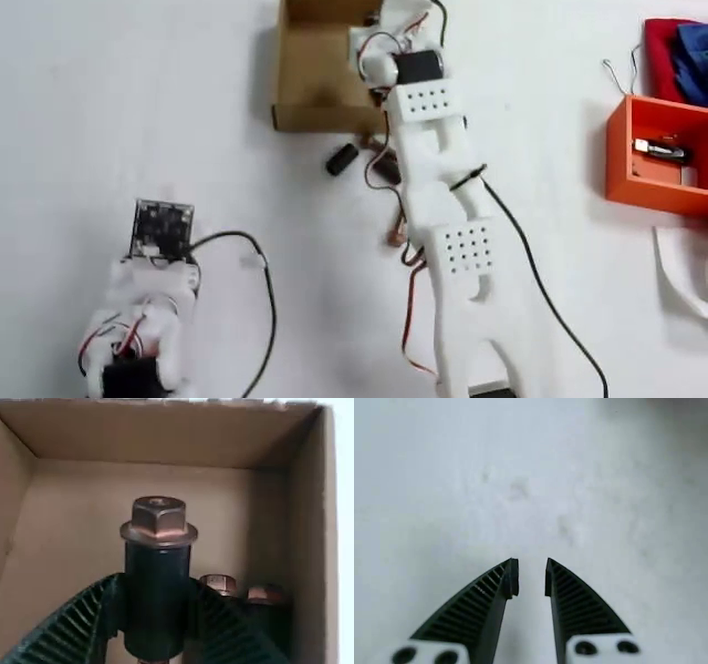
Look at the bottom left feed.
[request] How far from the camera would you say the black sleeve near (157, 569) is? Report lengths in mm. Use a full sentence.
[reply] The black sleeve near (157, 569) sits 119 mm from the camera.
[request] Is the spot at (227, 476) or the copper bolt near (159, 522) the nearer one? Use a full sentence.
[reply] Between the copper bolt near (159, 522) and the spot at (227, 476), the nearer to the camera turns out to be the copper bolt near (159, 522).
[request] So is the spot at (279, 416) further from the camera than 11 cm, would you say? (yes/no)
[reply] Yes
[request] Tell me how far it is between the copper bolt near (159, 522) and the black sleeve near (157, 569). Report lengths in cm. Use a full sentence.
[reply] Between the copper bolt near (159, 522) and the black sleeve near (157, 569), the distance is 1.5 cm.
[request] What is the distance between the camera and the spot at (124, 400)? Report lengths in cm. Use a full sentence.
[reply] From where the picture was taken, the spot at (124, 400) is about 17.9 cm away.
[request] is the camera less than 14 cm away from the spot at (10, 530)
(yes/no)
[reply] No
